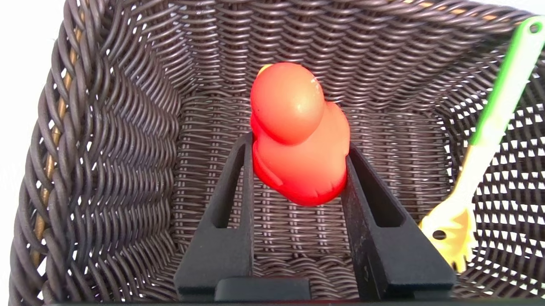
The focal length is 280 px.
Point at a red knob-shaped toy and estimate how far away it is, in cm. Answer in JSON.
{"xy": [297, 127], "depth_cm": 9.3}
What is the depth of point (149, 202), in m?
0.17
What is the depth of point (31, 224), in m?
0.10
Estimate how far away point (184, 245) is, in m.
0.19
